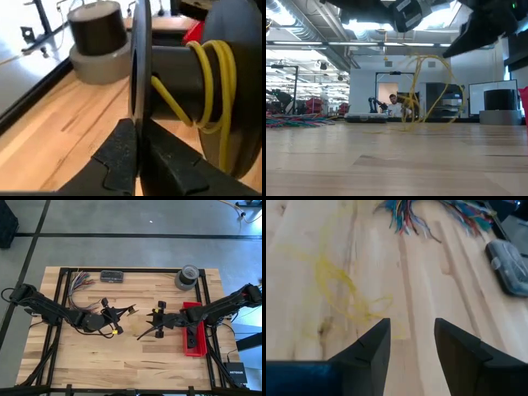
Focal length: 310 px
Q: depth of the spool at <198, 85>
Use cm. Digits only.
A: 12.3
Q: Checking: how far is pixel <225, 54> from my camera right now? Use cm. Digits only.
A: 12.4
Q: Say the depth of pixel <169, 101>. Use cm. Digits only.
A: 11.6
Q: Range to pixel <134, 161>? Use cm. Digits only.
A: 7.4
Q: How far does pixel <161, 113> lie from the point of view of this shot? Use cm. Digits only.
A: 12.2
